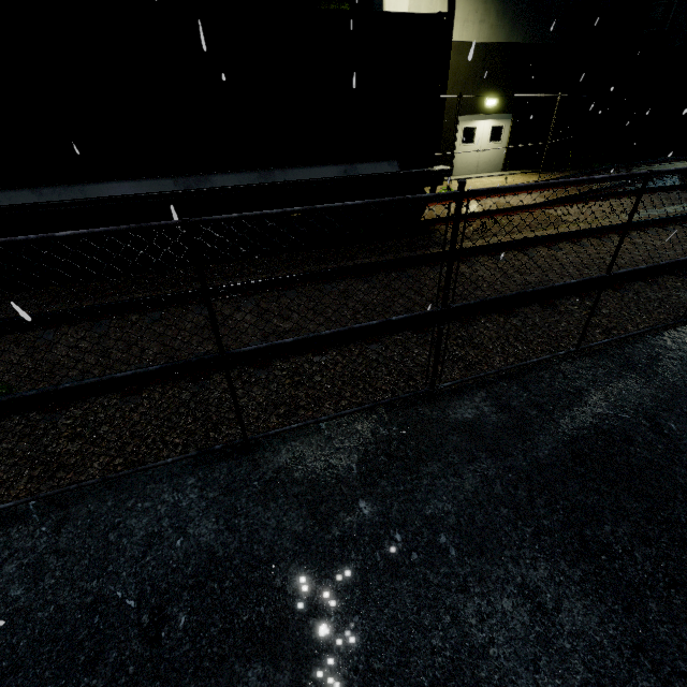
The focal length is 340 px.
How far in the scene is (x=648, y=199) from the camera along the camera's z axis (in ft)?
36.3

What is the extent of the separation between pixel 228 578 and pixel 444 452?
6.75 ft

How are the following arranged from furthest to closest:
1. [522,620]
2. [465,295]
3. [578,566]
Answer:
[465,295] → [578,566] → [522,620]

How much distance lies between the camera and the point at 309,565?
8.27ft

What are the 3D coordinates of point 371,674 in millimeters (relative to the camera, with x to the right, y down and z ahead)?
(179, 2083, 2160)

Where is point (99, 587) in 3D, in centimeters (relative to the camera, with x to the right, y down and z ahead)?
(-180, 180, 253)

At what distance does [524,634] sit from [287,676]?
160cm

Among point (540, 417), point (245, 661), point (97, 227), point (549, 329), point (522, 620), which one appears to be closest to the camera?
point (245, 661)

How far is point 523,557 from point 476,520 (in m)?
0.40

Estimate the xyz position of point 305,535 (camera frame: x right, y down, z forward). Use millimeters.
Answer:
(-295, 1482, 2656)

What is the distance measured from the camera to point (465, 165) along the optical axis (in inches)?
660

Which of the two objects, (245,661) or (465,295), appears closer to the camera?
(245,661)

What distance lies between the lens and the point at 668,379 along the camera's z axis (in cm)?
400

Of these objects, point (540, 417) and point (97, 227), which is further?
point (97, 227)

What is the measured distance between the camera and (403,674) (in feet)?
7.12

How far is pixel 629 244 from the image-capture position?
749cm

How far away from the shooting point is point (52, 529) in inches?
110

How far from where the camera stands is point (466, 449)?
10.7 ft

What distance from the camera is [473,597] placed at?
8.04ft

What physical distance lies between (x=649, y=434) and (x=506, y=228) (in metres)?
6.95

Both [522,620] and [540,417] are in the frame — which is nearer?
[522,620]

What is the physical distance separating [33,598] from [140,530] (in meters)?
0.78

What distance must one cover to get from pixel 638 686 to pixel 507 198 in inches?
495
